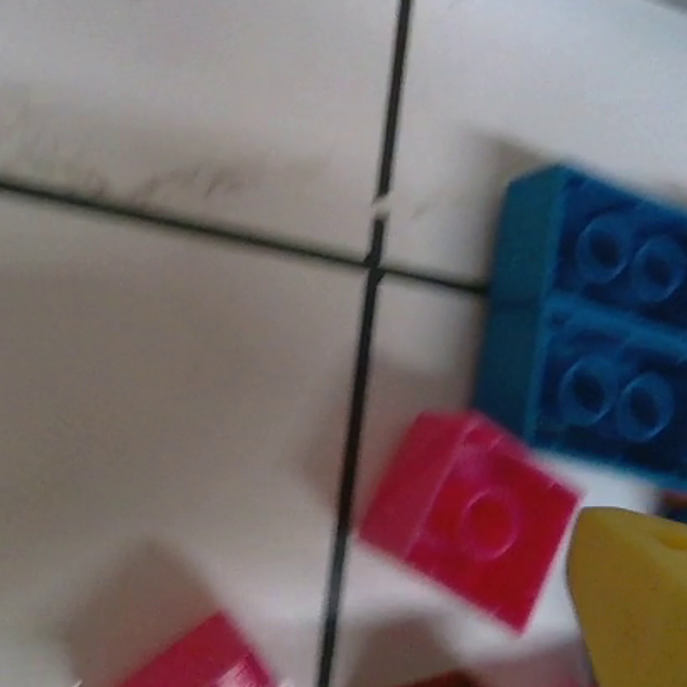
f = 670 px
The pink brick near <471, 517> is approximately four centimetres in width.
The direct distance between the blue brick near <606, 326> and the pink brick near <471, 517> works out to five centimetres.
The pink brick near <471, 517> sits thirteen centimetres from the camera.
